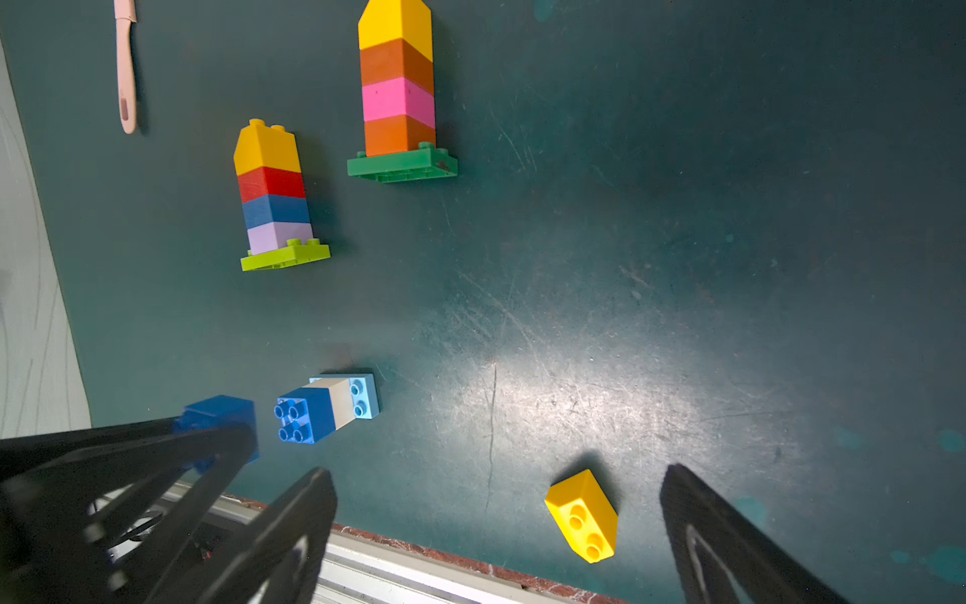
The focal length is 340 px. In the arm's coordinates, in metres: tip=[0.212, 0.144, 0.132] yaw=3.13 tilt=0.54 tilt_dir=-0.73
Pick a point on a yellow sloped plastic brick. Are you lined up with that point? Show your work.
Yellow sloped plastic brick: pixel (581, 510)
Where the gripper would land: (576, 363)
Gap right in the picture ≈ 0.011 m
Gap up in the picture ≈ -0.069 m
Picture right, in the arm's axes = (cos(yaw), sin(yaw)) = (cos(3.13), sin(3.13)) = (-1.000, 0.012)
Picture up, in the arm's axes = (-sin(yaw), cos(yaw)) = (-0.012, -1.000)
Move = gap right * picture right + gap up * picture up = 0.011 * (-1.000, 0.012) + (-0.069) * (-0.012, -1.000) = (-0.010, 0.069) m
New position = tip + move = (0.212, 0.144) + (-0.010, 0.069) = (0.202, 0.213) m
Length of the move = sqrt((-0.010)^2 + 0.069^2) = 0.070 m
Lined up (within 0.02 m)? 0.070 >= 0.02, so no
